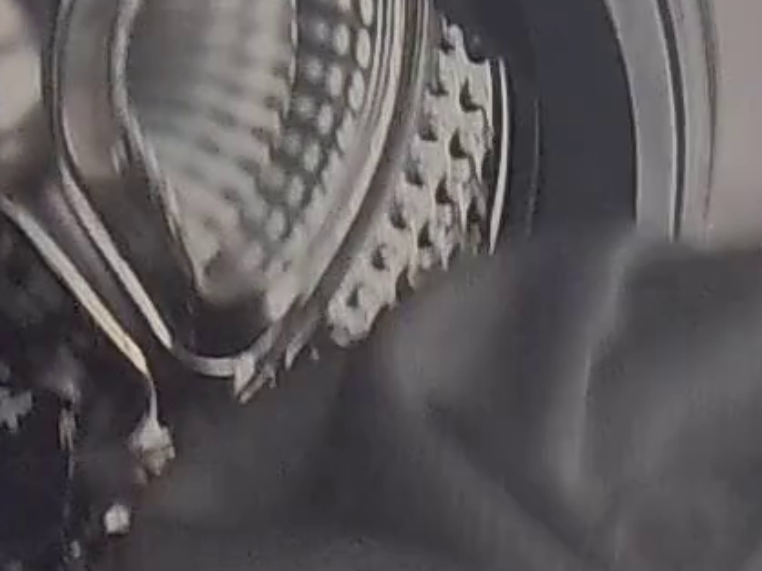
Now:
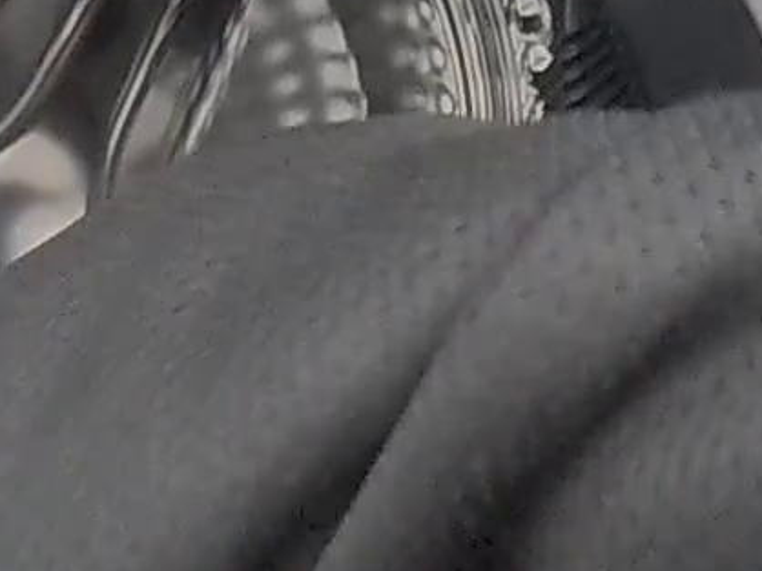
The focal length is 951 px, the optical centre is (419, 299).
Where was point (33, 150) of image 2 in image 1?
out of view
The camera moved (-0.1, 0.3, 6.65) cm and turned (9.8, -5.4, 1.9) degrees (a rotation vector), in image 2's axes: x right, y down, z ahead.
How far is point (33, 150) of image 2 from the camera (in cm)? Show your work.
Same point in image 1: out of view, so can't triangulate
Depth ~ 36.2 cm
